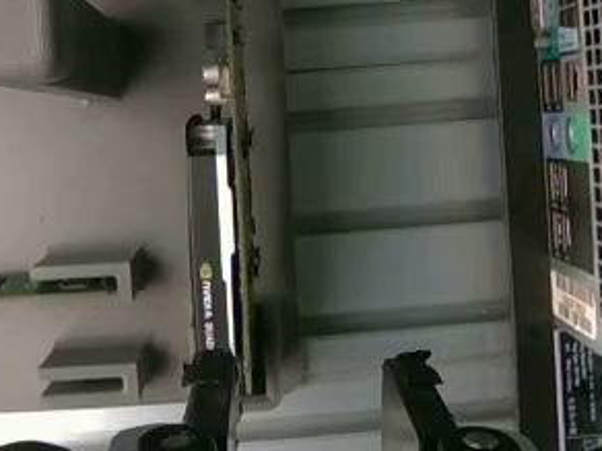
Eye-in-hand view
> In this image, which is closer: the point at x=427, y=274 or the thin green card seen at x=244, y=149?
The thin green card seen at x=244, y=149, I think.
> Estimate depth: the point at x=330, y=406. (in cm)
It's about 33 centimetres away.
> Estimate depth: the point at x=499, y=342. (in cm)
Roughly 33 centimetres.
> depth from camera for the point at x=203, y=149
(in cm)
I'd estimate 23 centimetres.
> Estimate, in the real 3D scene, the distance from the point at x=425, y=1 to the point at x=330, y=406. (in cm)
Roughly 16 centimetres.
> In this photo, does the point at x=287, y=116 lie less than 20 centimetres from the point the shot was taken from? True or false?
false
